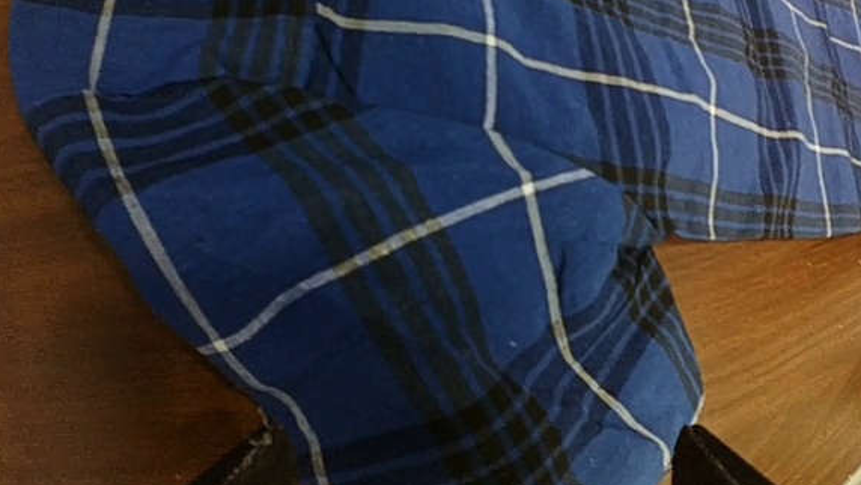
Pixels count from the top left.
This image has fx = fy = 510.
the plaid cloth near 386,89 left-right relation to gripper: Left.
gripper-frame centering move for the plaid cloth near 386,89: 3 centimeters to the left, then 5 centimeters up.
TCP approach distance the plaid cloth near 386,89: 9 centimeters.
